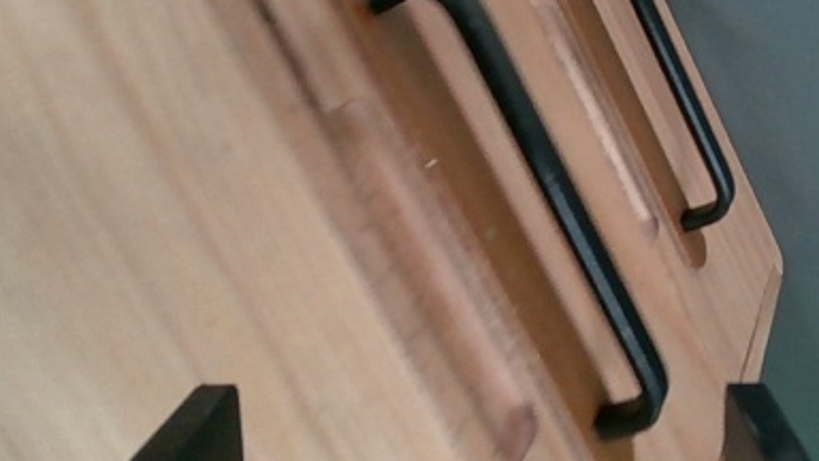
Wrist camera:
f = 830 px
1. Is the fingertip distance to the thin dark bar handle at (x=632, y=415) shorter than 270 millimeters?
Yep
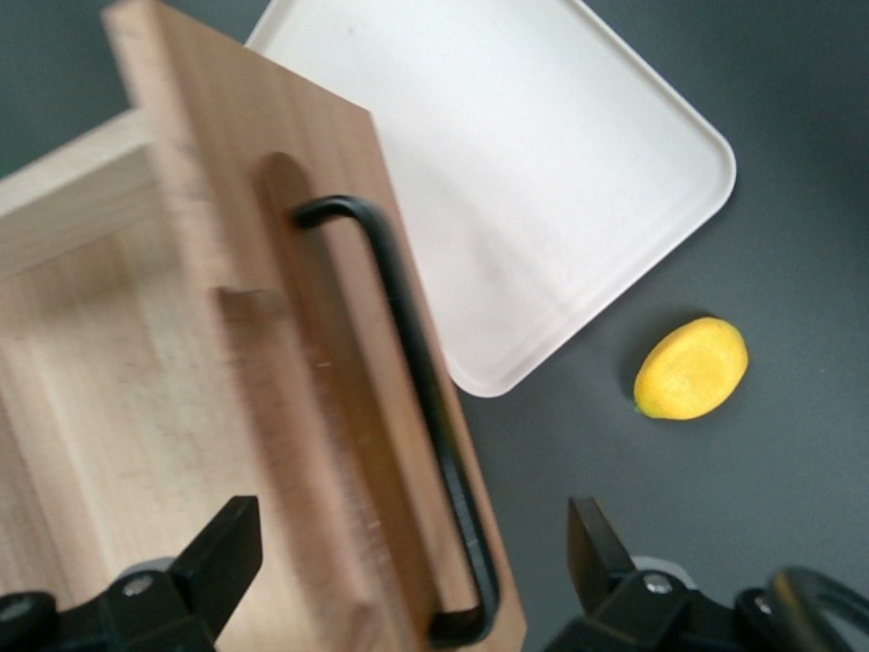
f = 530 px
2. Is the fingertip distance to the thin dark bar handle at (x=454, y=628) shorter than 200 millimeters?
Yep
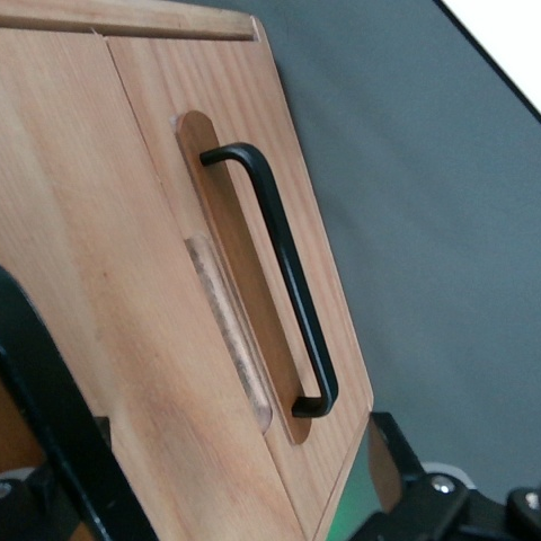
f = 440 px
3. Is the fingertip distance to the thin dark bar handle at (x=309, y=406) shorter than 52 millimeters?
Nope
